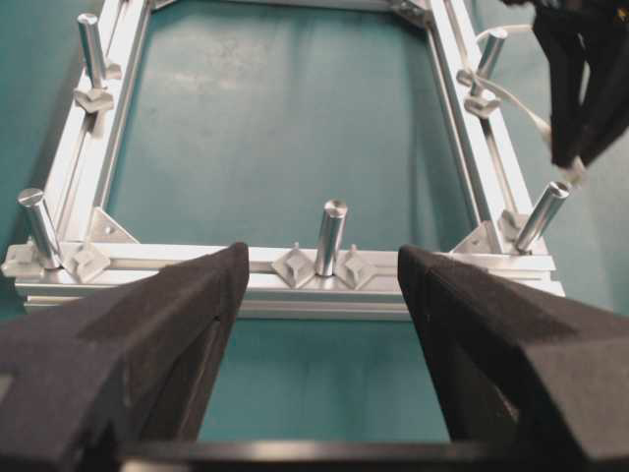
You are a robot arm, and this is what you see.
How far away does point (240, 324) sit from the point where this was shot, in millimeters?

361 millimeters.

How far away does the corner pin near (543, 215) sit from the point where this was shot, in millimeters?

349 millimeters.

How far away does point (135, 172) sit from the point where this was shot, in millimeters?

429 millimeters.

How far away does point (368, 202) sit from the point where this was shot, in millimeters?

432 millimeters.

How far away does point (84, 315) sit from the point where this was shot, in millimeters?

100 millimeters.

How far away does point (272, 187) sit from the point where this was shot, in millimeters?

433 millimeters.

